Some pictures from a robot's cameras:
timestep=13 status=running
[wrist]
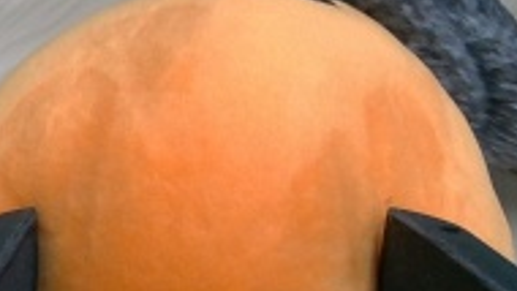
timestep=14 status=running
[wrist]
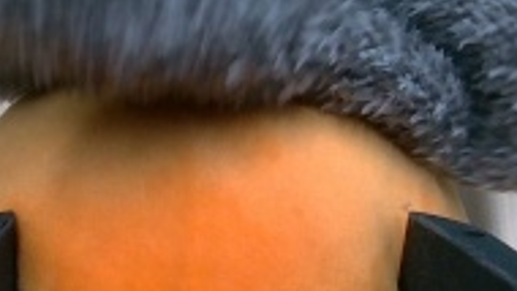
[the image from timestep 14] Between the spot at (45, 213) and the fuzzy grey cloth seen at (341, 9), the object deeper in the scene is the fuzzy grey cloth seen at (341, 9).
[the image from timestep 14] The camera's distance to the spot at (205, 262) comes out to 8 centimetres.
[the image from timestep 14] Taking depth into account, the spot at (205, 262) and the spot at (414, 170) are 5 centimetres apart.
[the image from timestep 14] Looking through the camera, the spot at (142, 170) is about 9 centimetres away.
